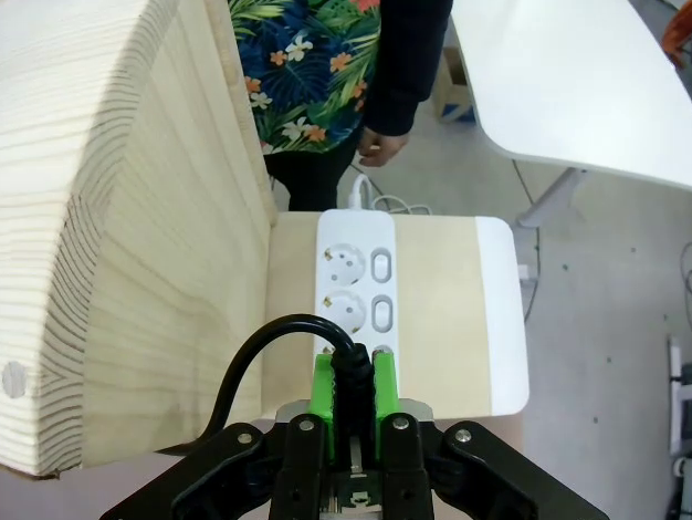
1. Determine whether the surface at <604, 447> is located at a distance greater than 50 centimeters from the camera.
Yes.
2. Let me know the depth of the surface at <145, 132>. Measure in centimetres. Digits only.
11.5
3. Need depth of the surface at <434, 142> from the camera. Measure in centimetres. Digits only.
163.8
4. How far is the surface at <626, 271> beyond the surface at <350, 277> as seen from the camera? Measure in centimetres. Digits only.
113.2
